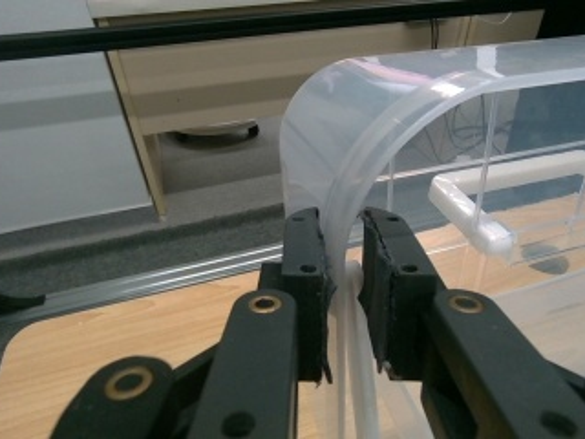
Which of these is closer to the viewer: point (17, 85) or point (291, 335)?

Of point (17, 85) and point (291, 335), the shallower in depth is point (291, 335).

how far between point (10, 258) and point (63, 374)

Straight-line distance, point (10, 258) to point (63, 374): 122.9 centimeters.

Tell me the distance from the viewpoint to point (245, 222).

Point (245, 222) has a depth from the camera of 145.3 centimeters.

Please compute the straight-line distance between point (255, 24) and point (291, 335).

As the crow flies, point (255, 24) to point (291, 335) is 91.9 centimeters.

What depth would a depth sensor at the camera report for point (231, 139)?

From the viewpoint of this photo, point (231, 139) is 190.7 centimeters away.

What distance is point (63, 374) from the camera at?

The depth of point (63, 374) is 34.4 centimeters.

